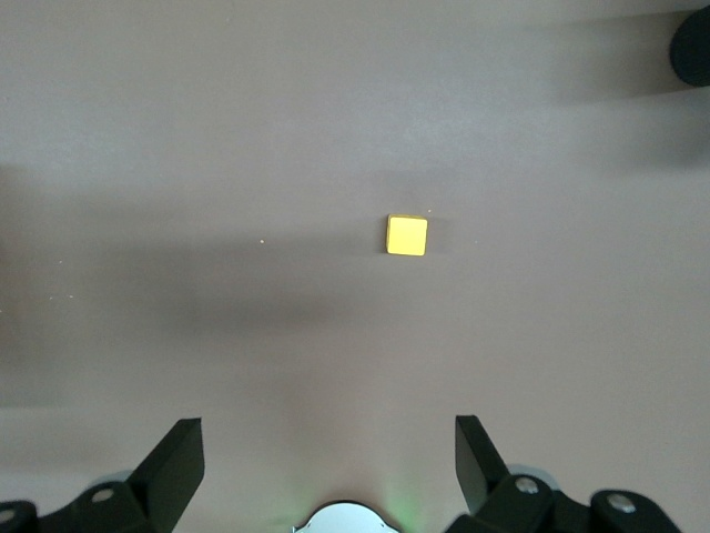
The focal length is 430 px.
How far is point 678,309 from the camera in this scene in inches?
24.86

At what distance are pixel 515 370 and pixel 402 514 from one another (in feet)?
1.05

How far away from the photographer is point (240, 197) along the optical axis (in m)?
0.62

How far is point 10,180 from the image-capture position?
62.3cm

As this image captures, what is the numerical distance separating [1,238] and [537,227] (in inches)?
31.33

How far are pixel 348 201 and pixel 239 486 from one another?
518mm

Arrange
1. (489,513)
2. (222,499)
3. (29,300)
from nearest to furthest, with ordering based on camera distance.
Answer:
(489,513) < (29,300) < (222,499)

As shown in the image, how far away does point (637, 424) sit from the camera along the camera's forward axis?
2.216 feet

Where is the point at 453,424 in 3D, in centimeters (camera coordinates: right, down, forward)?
(15.3, 25.1, 68.6)

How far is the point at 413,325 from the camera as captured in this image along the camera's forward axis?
65.2cm

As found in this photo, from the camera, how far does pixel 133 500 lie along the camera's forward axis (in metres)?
0.10

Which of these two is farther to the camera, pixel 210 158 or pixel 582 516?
pixel 210 158

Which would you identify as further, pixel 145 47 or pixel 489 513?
pixel 145 47

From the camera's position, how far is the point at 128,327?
668 millimetres

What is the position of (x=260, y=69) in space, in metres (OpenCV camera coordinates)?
(-0.132, -0.269, 0.578)

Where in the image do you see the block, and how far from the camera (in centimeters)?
[407,234], 58.4 centimeters

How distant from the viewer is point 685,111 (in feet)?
1.87

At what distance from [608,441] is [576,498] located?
0.377 ft
